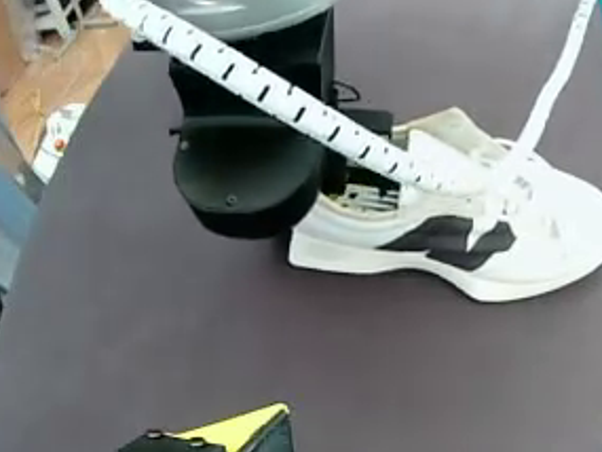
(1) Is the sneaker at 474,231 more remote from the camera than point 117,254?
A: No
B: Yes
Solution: A: No
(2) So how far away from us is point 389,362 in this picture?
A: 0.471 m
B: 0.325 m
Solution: B: 0.325 m
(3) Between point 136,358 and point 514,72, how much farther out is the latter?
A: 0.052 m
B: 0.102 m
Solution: B: 0.102 m
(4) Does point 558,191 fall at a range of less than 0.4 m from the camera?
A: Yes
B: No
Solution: A: Yes
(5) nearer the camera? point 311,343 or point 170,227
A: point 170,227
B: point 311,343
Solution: B: point 311,343
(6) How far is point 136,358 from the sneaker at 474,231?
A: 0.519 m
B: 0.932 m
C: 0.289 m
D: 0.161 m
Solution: C: 0.289 m
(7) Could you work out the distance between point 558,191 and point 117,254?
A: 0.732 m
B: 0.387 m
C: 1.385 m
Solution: B: 0.387 m
